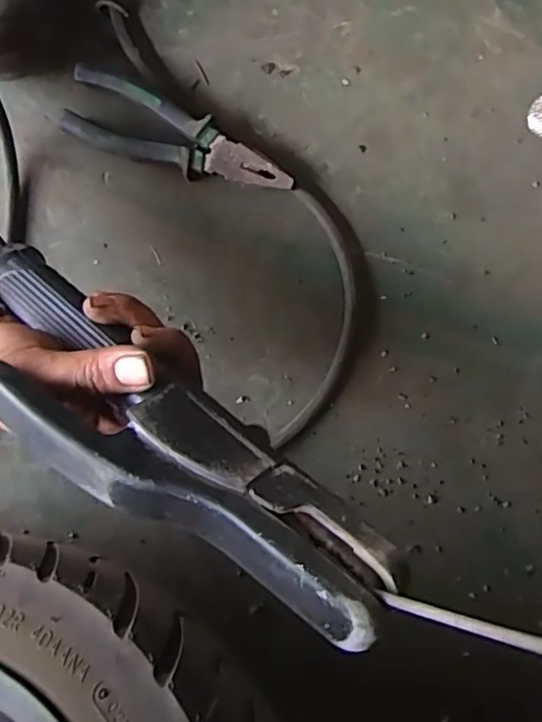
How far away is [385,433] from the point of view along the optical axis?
433 millimetres

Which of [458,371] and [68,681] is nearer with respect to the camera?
[68,681]

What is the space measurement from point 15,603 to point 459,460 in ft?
0.933

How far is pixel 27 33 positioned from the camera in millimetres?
430

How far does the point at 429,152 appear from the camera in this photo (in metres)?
0.464

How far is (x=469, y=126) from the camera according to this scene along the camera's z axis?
46.8 cm

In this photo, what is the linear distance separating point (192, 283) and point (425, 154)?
199 mm

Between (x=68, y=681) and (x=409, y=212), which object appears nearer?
(x=68, y=681)

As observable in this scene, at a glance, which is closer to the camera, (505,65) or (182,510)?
(182,510)

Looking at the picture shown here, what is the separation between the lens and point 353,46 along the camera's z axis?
0.477 meters

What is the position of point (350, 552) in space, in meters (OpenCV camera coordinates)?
(0.031, 0.075, 0.250)

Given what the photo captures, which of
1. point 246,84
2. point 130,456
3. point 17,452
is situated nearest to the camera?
point 130,456

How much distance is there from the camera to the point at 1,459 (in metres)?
0.424

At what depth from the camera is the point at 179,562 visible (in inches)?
16.49

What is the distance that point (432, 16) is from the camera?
1.583 feet

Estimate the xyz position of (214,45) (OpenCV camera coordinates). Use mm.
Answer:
(-44, -245, 474)

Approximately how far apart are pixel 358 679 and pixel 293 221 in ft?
1.014

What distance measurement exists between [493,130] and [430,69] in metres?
0.068

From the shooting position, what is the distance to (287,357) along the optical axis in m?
0.439

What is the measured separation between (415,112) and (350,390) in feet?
0.716

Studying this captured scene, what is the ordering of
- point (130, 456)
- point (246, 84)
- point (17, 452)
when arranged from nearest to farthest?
point (130, 456) → point (17, 452) → point (246, 84)

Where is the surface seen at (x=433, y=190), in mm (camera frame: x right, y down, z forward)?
(120, -126, 460)

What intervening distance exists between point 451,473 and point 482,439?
32mm
